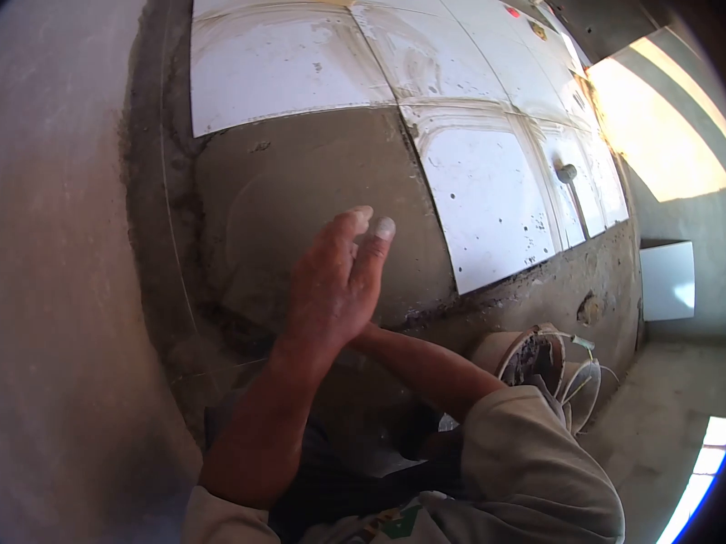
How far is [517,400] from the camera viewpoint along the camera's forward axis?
24.3 cm

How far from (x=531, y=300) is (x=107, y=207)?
3.723 ft

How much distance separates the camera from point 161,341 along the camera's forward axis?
0.460 m

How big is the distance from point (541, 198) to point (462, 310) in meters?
0.498

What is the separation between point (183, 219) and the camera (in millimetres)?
504

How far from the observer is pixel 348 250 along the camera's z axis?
0.226 meters

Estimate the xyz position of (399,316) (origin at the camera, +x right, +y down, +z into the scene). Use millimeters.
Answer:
(79, 96, 602)

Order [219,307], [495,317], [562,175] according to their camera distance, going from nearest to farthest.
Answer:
[219,307], [495,317], [562,175]

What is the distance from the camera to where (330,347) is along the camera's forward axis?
0.675ft

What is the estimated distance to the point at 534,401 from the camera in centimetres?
23.7

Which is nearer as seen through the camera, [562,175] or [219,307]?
[219,307]

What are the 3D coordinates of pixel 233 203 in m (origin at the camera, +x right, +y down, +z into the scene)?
(-0.256, -0.139, 0.506)

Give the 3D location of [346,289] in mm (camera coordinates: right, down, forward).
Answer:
(-12, 13, 209)

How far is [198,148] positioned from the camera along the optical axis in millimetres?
498

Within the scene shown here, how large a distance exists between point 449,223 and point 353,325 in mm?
504

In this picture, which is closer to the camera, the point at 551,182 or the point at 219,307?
the point at 219,307

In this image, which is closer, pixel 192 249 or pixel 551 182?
pixel 192 249

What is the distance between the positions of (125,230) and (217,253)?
23.0cm

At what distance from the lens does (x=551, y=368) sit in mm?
590

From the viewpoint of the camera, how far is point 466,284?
64.7 centimetres

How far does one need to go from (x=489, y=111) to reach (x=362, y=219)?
75.6cm

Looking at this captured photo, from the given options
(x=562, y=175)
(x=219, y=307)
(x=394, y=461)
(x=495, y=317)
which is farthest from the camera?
(x=562, y=175)

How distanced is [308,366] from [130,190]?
2.064ft
